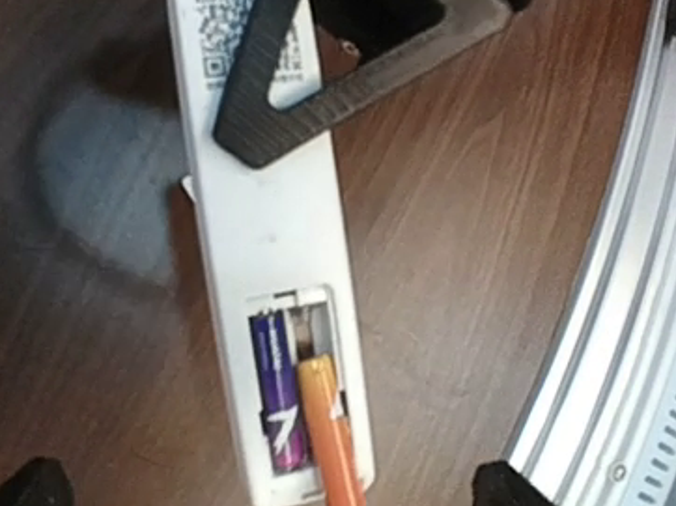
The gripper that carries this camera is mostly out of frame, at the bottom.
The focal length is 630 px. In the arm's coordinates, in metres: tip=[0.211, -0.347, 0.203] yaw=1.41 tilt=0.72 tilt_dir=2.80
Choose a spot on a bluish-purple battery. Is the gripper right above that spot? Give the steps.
Bluish-purple battery: pixel (269, 329)
Spot straight below the gripper: (230, 444)
Error right in the image ≈ 0.008 m
Error up in the image ≈ 0.031 m
Image right, in the arm's axes = (cos(yaw), sin(yaw)) = (cos(1.41), sin(1.41)) = (0.160, 0.987)
Image up, in the arm's axes = (-sin(yaw), cos(yaw)) = (-0.987, 0.160)
Move = error right × image right + error up × image up = 0.008 × (0.160, 0.987) + 0.031 × (-0.987, 0.160) = (-0.029, 0.013) m
New position = tip + move = (0.211, -0.347) + (-0.029, 0.013) = (0.182, -0.334) m
Distance to move = √((-0.029)² + 0.013²) = 0.032 m
Lined up (within 0.02 m)? 0.032 ≥ 0.02, so no
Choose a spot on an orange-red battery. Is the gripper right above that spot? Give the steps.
Orange-red battery: pixel (327, 422)
Spot straight below the gripper: (230, 444)
Error right in the image ≈ 0.024 m
Error up in the image ≈ 0.006 m
Image right, in the arm's axes = (cos(yaw), sin(yaw)) = (cos(1.41), sin(1.41)) = (0.160, 0.987)
Image up, in the arm's axes = (-sin(yaw), cos(yaw)) = (-0.987, 0.160)
Move = error right × image right + error up × image up = 0.024 × (0.160, 0.987) + 0.006 × (-0.987, 0.160) = (-0.002, 0.025) m
New position = tip + move = (0.211, -0.347) + (-0.002, 0.025) = (0.209, -0.322) m
Distance to move = √((-0.002)² + 0.025²) = 0.025 m
Lined up (within 0.02 m)? 0.025 ≥ 0.02, so no
